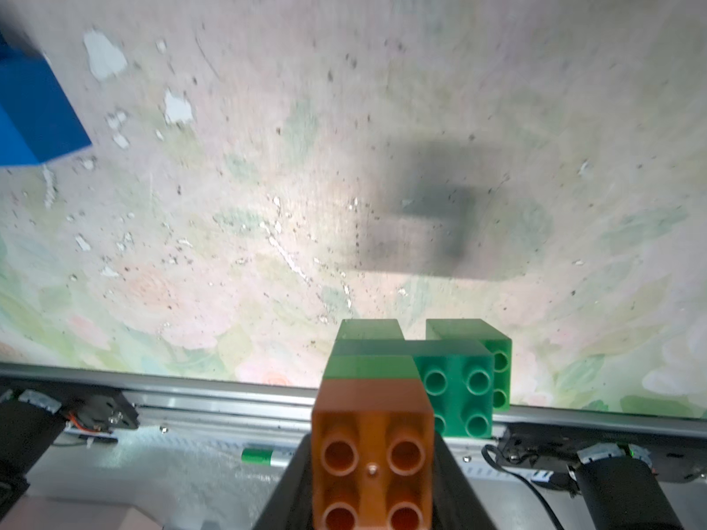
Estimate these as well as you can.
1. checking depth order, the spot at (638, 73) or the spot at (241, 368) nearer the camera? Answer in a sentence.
Of the spot at (241, 368) and the spot at (638, 73), the one nearer the lens is the spot at (638, 73).
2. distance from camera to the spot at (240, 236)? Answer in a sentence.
In camera coordinates, the spot at (240, 236) has a depth of 20.0 cm.
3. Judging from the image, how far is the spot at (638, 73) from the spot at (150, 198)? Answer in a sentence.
Between the spot at (638, 73) and the spot at (150, 198), the distance is 26.1 cm.
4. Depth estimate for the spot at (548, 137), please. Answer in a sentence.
The camera is separated from the spot at (548, 137) by 14.3 cm.
